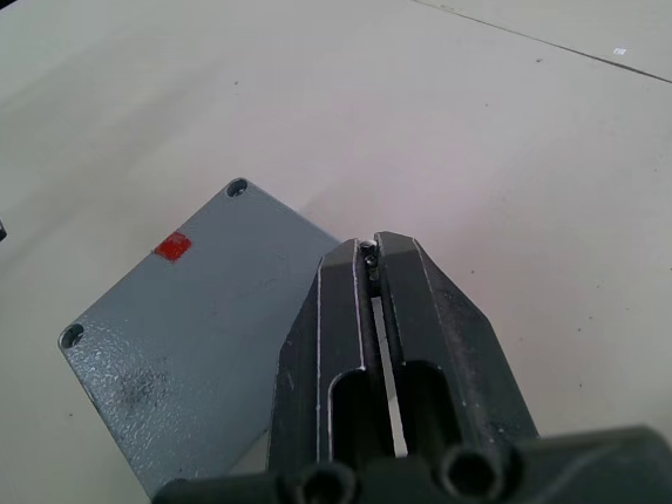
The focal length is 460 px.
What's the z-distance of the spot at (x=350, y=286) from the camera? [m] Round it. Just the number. 0.08
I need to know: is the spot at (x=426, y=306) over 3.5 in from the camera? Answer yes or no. no
